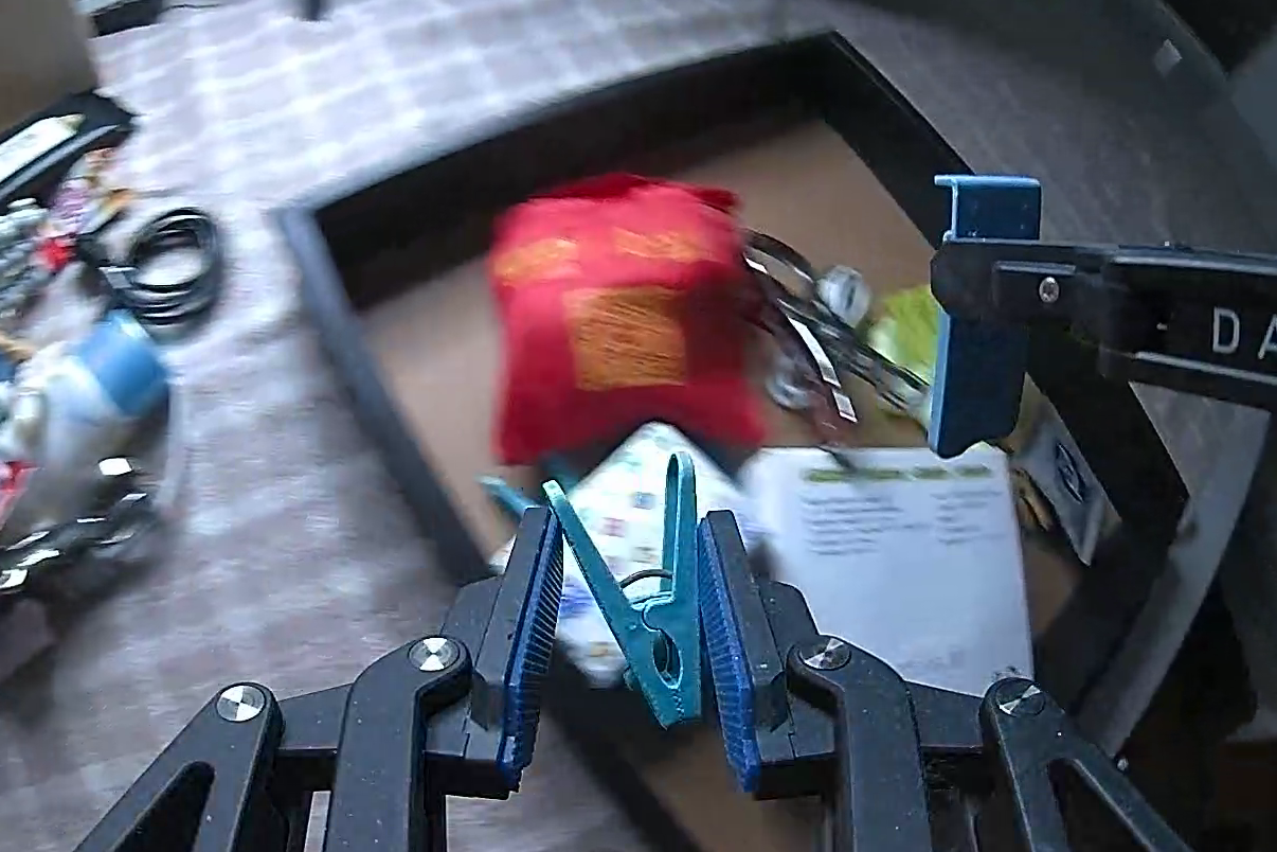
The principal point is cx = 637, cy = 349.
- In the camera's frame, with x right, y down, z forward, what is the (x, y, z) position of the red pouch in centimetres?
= (0.0, -1.3, 23.3)
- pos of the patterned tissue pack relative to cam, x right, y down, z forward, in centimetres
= (0.3, 4.3, 20.9)
